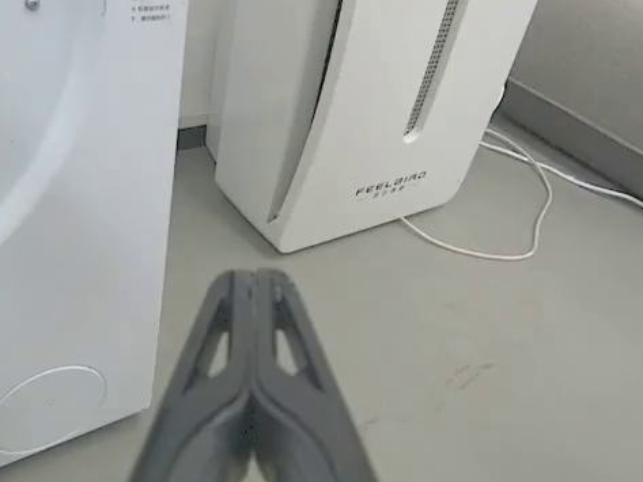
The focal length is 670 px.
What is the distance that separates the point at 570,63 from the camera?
124.1 cm

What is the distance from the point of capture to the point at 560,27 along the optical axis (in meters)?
1.239

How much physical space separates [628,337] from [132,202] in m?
0.778

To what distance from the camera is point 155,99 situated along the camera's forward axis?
1.505 feet

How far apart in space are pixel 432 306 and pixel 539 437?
0.233 metres

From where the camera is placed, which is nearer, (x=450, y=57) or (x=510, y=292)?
(x=450, y=57)

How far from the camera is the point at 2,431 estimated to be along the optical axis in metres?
0.573

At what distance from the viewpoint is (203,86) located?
1.081 meters

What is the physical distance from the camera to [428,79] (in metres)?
0.875

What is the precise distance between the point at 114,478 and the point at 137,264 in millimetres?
234

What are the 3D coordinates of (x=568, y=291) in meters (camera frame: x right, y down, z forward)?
(0.374, 0.077, 1.048)

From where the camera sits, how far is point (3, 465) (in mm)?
606

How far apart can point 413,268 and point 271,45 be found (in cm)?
39.0

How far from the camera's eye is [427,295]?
983 mm

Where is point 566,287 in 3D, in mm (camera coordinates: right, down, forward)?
(373, 72, 1057)

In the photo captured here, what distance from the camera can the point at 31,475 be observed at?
614mm

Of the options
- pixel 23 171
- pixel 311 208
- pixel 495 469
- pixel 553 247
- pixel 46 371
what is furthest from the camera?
pixel 553 247

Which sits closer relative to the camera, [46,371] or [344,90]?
[46,371]

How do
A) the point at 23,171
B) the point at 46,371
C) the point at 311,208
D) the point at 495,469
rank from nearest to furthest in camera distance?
the point at 23,171, the point at 46,371, the point at 495,469, the point at 311,208

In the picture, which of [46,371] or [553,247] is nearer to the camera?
[46,371]

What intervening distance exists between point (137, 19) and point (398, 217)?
0.743 meters

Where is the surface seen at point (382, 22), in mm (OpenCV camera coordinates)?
(66, -248, 764)

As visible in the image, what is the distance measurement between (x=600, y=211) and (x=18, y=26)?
1.114 meters
